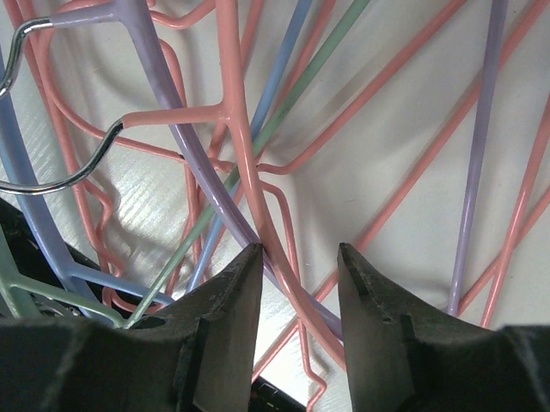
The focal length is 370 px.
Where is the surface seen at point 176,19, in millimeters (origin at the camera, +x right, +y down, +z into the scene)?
(-38, -73, 147)

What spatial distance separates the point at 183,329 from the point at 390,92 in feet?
0.406

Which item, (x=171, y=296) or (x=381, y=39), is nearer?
(x=381, y=39)

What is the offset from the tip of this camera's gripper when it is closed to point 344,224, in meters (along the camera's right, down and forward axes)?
(0.024, -0.008, 0.033)

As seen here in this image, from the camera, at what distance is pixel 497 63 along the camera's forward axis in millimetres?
138

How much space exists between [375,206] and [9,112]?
16.0 centimetres

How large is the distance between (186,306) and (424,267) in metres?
0.143

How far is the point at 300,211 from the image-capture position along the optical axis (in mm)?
181

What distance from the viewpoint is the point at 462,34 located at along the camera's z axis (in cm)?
13.5

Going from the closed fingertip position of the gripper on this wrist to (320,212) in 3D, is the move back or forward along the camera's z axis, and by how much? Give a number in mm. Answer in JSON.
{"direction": "forward", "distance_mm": 31}

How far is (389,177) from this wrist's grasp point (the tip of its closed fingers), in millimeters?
55

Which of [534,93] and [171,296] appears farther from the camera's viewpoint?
[171,296]

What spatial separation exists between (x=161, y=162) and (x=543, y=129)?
0.556 ft

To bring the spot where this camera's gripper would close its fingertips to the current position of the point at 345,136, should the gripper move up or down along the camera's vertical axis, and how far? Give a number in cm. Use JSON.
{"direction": "up", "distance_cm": 4.7}

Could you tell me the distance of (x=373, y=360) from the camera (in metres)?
0.072

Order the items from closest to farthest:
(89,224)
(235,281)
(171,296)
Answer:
1. (235,281)
2. (89,224)
3. (171,296)

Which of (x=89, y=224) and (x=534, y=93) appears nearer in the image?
(x=534, y=93)

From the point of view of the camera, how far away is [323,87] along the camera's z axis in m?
0.152

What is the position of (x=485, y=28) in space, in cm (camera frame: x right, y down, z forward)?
(7.9, -6.7, 13.3)

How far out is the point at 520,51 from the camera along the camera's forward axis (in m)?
0.135

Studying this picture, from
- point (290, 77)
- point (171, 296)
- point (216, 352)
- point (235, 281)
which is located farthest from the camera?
point (171, 296)

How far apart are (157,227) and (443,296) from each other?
15.7 cm

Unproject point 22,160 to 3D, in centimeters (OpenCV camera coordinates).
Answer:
(-10.5, -1.9, 16.2)

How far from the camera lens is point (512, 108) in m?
0.145

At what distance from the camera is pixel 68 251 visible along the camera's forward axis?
7.74 inches

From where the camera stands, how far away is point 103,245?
204mm

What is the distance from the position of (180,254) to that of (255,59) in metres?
0.099
